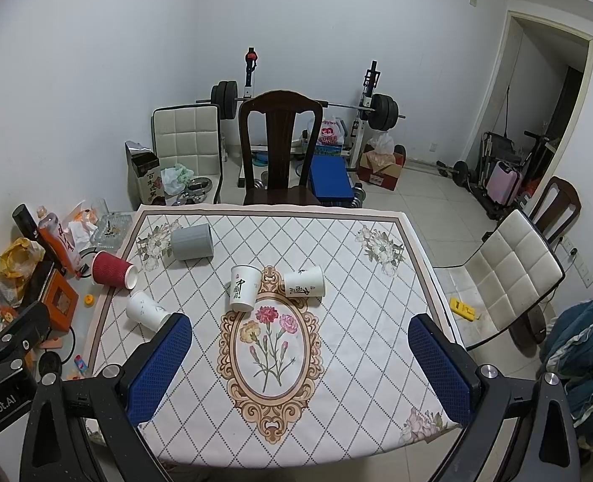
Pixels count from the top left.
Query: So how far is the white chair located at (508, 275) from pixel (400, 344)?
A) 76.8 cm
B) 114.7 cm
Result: A)
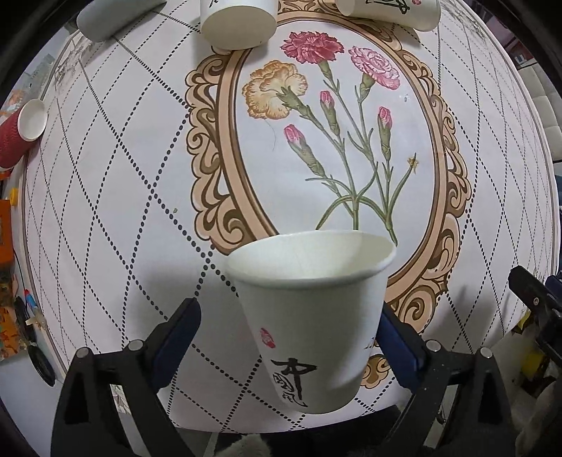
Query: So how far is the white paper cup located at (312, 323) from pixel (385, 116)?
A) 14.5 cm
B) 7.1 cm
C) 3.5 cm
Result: A)
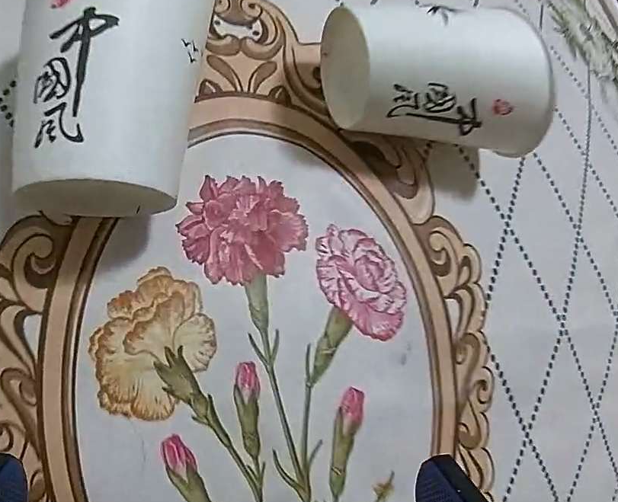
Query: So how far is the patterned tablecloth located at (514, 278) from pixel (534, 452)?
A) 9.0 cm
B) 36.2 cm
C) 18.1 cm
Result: A)
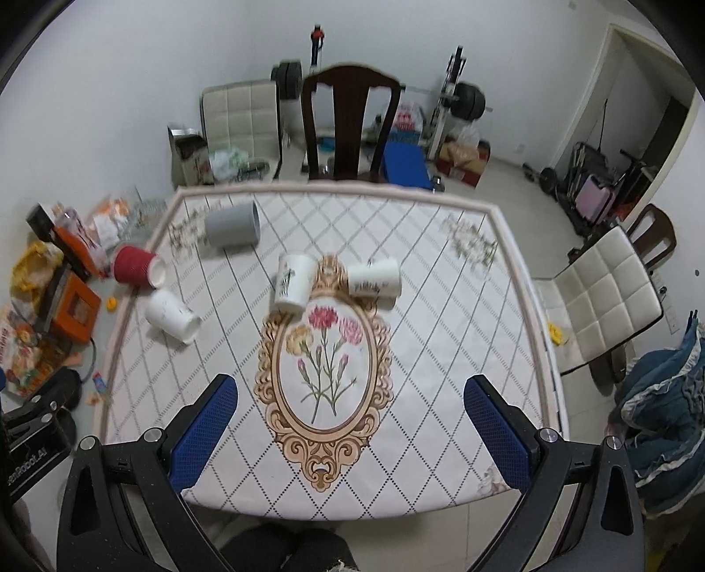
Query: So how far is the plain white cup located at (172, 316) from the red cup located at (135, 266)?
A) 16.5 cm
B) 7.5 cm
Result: A)
